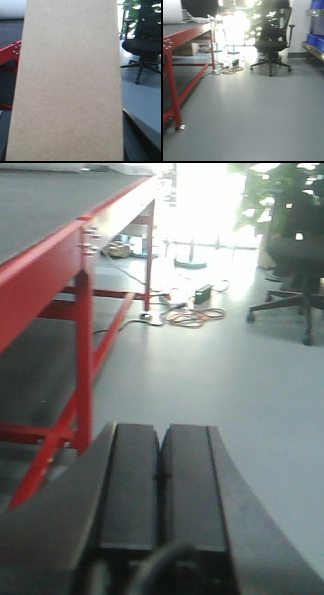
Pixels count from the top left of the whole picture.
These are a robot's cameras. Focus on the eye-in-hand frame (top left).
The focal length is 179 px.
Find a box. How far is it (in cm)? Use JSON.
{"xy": [67, 75], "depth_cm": 8.3}
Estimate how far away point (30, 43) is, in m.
0.087
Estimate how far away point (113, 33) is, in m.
0.086
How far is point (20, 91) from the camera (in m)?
0.082
